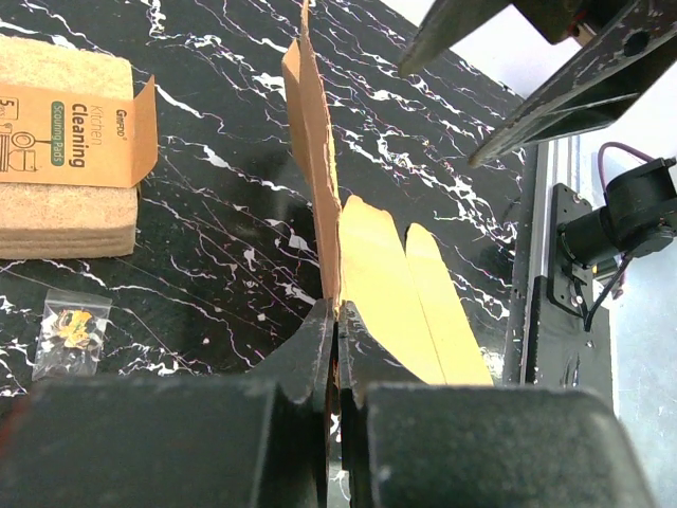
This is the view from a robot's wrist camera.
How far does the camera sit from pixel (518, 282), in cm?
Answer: 49.8 cm
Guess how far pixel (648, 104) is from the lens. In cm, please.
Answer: 68.8 cm
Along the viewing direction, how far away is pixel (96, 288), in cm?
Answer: 30.2 cm
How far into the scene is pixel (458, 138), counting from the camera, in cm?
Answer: 54.8 cm
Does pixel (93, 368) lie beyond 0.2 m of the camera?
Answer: yes
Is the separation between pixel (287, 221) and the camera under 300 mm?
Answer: no
